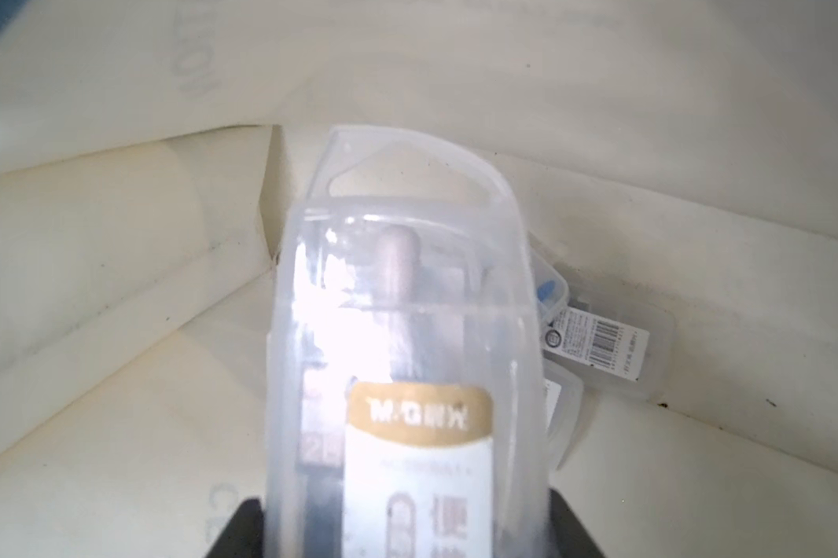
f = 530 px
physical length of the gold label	0.019 m
